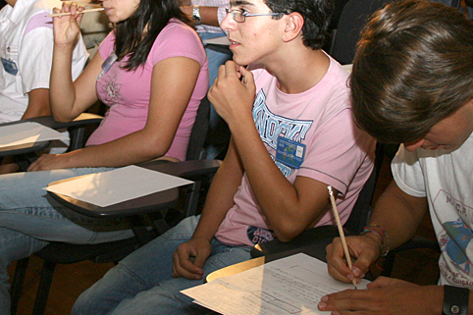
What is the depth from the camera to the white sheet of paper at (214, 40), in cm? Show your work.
Edges: (202, 41), (229, 42)
Physical size across the view ≈ 11.1 cm
Size in the image = √((229 − 202)² + (42 − 41)²) = 27 px
Focal length ≈ 570 px
Distance from the camera = focal length × physical size / size in the image = 570 × 11.1 / 27 = 234.3 cm
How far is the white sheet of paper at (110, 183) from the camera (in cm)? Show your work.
Edges: (45, 189), (192, 181)
Physical size across the view ≈ 35.3 cm
Size in the image = √((192 − 45)² + (189 − 181)²) = 147 px
Distance from the camera = focal length × physical size / size in the image = 570 × 35.3 / 147 = 136.9 cm
